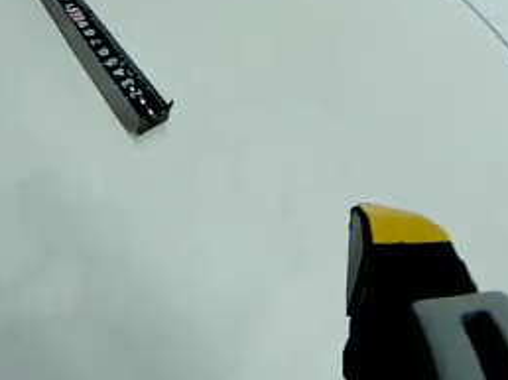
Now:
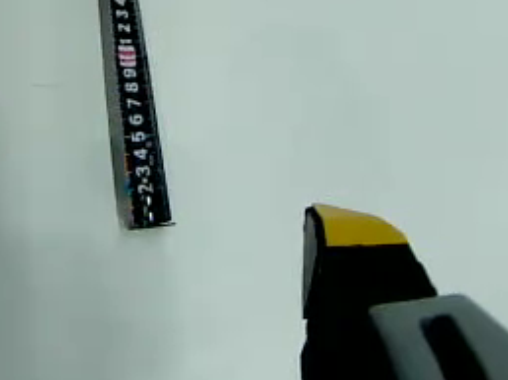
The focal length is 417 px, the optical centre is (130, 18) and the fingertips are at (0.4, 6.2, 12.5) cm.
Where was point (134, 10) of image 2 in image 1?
out of view
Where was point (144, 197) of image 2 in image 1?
[138, 100]
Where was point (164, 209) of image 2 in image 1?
[158, 100]
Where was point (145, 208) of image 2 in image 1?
[143, 107]
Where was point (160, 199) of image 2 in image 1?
[151, 95]
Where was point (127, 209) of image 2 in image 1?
[132, 119]
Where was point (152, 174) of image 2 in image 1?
[135, 82]
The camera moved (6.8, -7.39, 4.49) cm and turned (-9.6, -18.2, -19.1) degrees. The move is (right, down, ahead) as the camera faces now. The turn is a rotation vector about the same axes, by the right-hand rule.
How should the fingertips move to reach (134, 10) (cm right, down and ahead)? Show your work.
In image 1: out of view, so can't triangulate
Estimated depth ≈ 26.8 cm
Right of the camera = (x − centre x) × depth ÷ focal length = (134 − 130) × 26.8 ÷ 417 = 0.3 cm
Down from the camera = (y − centre y) × depth ÷ focal length = (10 − 18) × 26.8 ÷ 417 = -0.5 cm
Offset = (right, down, depth) − fingertips = (0.3, -0.5, 26.8) − (0.4, 6.2, 12.5) = (-0.1, -6.7, 14.3) cm
Between the fingers? no
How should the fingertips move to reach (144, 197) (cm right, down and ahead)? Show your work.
In image 1: (138, 100)
Lens distortion: too large to triangulate
Estimated depth ≈ 20.8 cm
Right of the camera ≈ 0.8 cm
Down from the camera ≈ 9.6 cm
Offset = (right, down, depth) − fingertips = (0.8, 9.6, 20.8) − (0.4, 6.2, 12.5) = (0.4, 3.4, 8.3) cm
Between the fingers? no
